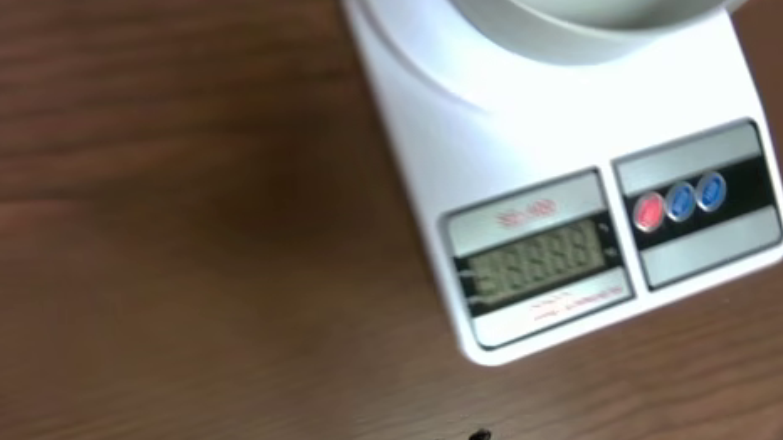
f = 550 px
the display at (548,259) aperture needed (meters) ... 0.02
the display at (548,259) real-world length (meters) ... 0.05
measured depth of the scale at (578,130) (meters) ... 0.22
